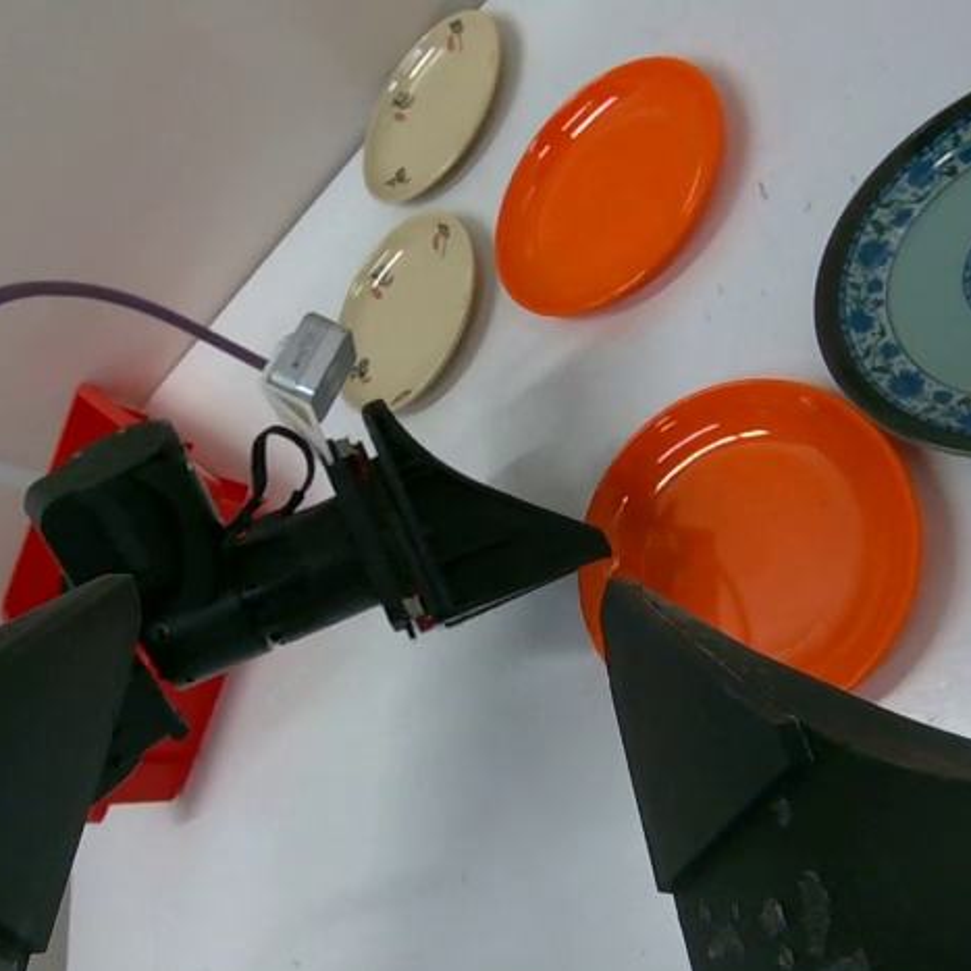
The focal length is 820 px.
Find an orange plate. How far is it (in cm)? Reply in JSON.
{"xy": [759, 504], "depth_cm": 35.1}
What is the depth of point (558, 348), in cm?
46.9
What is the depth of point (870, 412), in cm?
31.2
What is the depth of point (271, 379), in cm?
38.3
